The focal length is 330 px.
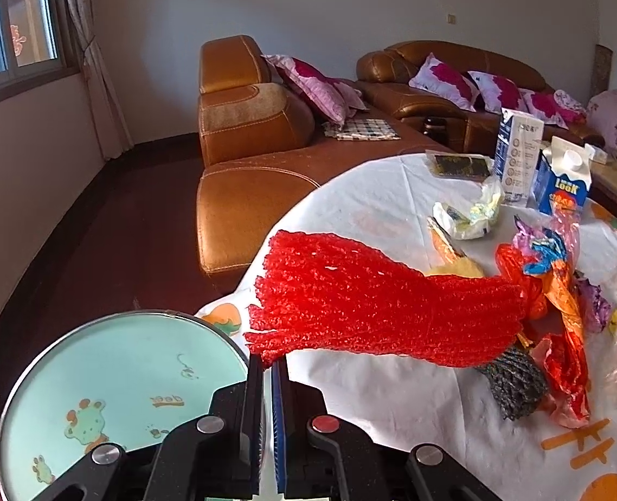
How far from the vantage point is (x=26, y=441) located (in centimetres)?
16.9

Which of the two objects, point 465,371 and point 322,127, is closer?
point 465,371

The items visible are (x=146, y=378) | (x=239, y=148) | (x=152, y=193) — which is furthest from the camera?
(x=152, y=193)

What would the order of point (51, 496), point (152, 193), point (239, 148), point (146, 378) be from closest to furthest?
point (51, 496) < point (146, 378) < point (239, 148) < point (152, 193)

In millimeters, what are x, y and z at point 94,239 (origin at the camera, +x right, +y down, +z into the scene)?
(-1140, -80, 1531)

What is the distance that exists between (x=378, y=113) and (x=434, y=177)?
155.2 cm

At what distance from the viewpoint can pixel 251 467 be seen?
0.065m

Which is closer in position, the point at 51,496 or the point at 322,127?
the point at 51,496

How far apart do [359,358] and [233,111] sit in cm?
112.4

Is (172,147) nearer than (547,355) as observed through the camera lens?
No

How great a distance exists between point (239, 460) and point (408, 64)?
2.702 meters

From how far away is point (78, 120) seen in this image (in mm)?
1707

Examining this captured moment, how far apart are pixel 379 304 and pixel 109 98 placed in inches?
101.40

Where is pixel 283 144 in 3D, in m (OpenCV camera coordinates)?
(-0.086, -0.393, 1.197)

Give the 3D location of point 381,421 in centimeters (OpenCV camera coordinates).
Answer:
(4.2, 9.1, 16.2)

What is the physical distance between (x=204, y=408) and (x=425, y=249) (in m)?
0.290

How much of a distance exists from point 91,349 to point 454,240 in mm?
382

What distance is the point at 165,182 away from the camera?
204.0 centimetres

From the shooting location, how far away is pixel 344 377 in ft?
0.633

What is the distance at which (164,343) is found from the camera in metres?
0.275

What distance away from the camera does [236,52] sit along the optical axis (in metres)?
1.314

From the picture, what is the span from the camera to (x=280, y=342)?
10.1 centimetres

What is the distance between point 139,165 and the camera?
91.81 inches
